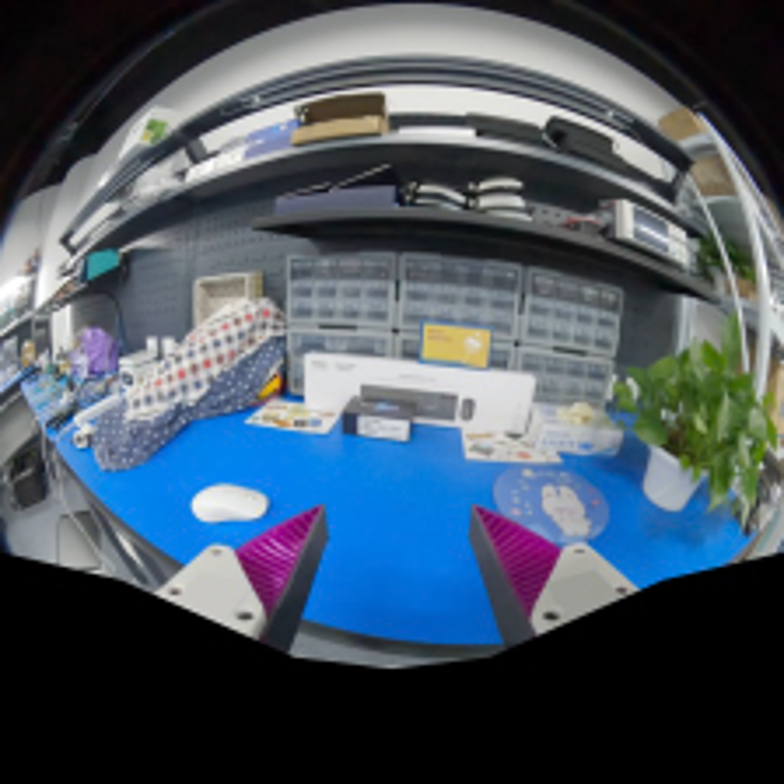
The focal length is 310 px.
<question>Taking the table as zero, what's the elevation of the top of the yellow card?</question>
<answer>approx. 8.8 inches</answer>
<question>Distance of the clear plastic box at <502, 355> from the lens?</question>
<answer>approx. 26.8 inches</answer>
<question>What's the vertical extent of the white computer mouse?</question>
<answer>approx. 1.3 inches</answer>
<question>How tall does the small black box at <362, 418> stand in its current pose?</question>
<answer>approx. 2.1 inches</answer>
